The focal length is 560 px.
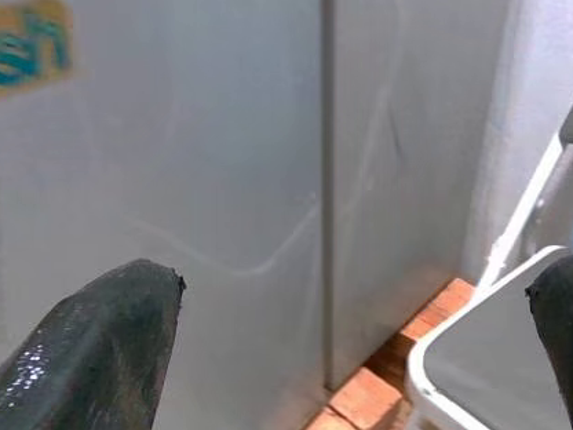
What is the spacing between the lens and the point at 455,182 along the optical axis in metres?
0.876

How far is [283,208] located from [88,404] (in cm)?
52.0

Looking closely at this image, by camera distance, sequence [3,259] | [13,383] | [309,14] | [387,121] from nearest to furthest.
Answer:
[13,383]
[3,259]
[309,14]
[387,121]

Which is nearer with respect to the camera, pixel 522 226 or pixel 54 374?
pixel 54 374

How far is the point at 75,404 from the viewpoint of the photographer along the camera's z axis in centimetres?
6.4

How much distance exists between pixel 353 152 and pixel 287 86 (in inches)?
5.83

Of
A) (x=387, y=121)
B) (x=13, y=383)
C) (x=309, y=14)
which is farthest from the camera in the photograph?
(x=387, y=121)

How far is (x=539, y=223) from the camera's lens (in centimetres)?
77.2

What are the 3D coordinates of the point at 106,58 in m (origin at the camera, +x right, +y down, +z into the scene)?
(-0.116, -0.101, 0.375)

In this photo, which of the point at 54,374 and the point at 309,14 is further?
the point at 309,14

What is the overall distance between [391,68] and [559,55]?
0.313 metres

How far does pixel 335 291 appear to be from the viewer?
734mm

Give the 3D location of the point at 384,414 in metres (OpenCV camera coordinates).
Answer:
(0.148, 0.300, 0.820)

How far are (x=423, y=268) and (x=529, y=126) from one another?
275 millimetres

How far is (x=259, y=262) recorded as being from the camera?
1.928 feet

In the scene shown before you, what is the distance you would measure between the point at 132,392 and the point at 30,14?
1.019ft

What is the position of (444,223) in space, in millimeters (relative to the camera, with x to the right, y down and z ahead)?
(258, 15, 904)

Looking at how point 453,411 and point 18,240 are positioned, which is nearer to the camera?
point 18,240

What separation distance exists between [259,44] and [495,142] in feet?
1.813

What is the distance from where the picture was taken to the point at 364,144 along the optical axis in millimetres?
653

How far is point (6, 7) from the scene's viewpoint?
1.046ft

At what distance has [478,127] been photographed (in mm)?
867

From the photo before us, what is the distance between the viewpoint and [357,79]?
59.8 centimetres
